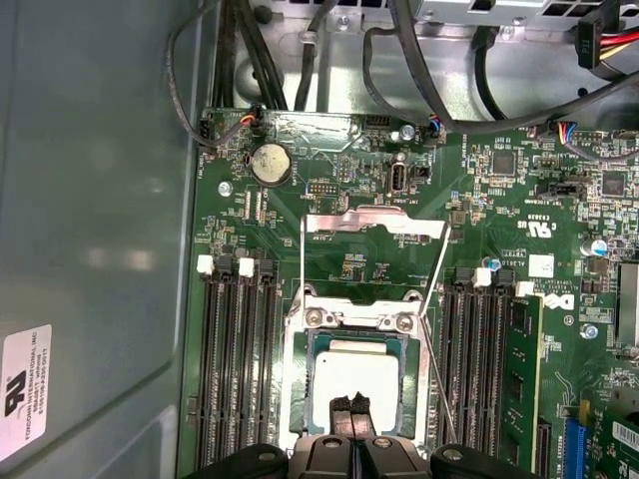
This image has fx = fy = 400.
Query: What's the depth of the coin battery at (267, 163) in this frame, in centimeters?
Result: 20.5 cm.
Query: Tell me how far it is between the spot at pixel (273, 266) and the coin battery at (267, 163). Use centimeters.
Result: 5.4 cm.
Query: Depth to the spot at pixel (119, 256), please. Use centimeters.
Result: 14.3 cm.
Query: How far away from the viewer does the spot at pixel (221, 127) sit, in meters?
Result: 0.211 m.
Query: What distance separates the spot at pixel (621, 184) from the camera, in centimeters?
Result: 20.5 cm.
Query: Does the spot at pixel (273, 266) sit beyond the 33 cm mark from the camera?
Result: No.
